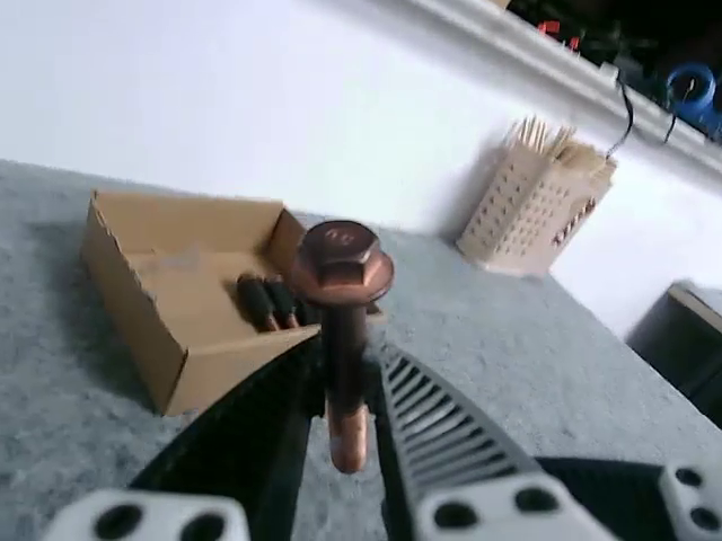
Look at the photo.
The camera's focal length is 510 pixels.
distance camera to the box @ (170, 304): 0.35 meters
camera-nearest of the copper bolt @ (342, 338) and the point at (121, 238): the copper bolt @ (342, 338)
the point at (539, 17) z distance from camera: 0.62 meters
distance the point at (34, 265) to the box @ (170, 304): 0.09 meters
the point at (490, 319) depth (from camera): 0.57 meters
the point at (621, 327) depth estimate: 1.07 meters
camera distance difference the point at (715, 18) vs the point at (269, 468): 0.74 meters
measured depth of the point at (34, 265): 0.33 meters
